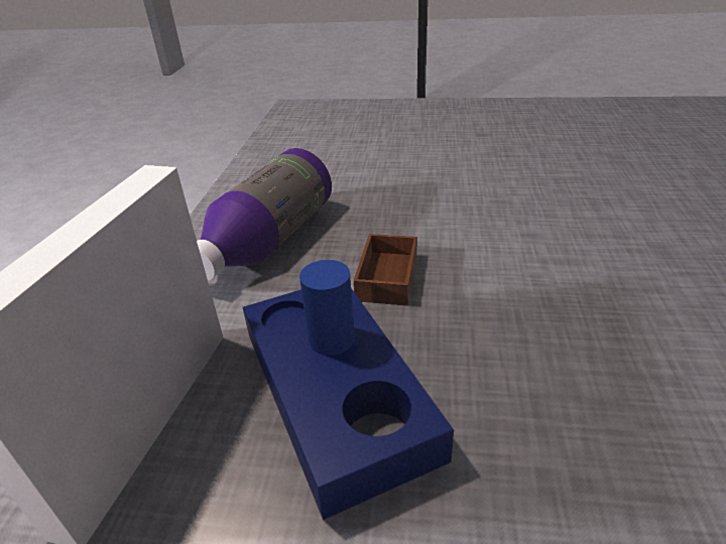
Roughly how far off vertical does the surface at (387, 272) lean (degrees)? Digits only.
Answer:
90
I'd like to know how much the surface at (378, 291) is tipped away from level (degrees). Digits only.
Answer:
90
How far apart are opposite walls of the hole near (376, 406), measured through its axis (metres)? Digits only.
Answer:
0.039
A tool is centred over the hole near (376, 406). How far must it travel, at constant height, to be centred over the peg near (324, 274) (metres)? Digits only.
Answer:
0.063
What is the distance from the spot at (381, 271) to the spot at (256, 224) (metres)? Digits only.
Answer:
0.110
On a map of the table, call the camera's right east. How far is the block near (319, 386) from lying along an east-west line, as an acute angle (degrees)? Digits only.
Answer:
66
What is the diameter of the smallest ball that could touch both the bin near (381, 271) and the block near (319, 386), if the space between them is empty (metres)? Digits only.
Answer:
0.009
